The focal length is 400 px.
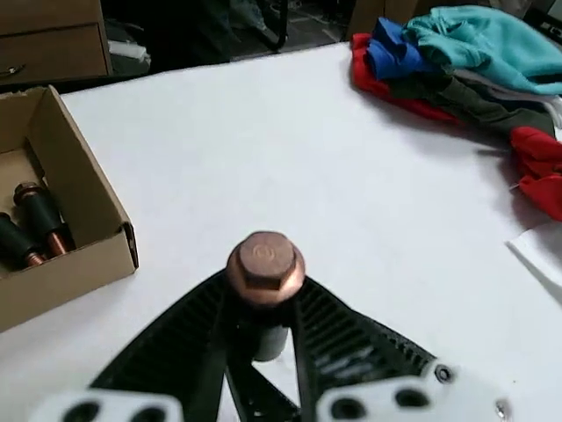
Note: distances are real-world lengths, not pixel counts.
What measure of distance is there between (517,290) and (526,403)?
0.288 feet

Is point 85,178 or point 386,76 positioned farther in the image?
point 386,76

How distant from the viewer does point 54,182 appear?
0.976 feet

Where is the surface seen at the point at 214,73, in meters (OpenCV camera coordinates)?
(-0.075, -0.153, 0.446)

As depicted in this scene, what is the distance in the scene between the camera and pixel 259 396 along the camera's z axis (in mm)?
134

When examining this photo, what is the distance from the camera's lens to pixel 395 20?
1.78 m

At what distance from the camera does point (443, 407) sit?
0.07m

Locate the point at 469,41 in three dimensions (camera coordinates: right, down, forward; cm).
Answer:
(18.6, -16.7, 39.4)

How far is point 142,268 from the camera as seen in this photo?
0.28 metres

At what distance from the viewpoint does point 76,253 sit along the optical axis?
22.6 centimetres

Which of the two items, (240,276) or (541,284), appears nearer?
(240,276)

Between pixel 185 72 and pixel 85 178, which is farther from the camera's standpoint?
pixel 185 72

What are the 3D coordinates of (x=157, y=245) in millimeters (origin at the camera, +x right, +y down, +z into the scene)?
(-92, 26, 295)

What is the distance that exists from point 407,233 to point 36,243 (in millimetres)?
279

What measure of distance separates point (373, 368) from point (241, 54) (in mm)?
2009

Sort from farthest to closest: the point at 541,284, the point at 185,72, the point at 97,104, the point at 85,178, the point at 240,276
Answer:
1. the point at 185,72
2. the point at 97,104
3. the point at 541,284
4. the point at 85,178
5. the point at 240,276

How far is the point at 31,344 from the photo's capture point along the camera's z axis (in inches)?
9.34

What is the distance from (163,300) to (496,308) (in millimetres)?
246

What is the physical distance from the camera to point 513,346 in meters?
0.29

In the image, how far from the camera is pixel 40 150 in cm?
31.5

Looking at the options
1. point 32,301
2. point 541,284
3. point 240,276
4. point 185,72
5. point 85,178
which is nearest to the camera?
point 240,276

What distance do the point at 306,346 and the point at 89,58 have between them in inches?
50.38

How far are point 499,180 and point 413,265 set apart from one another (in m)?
0.15
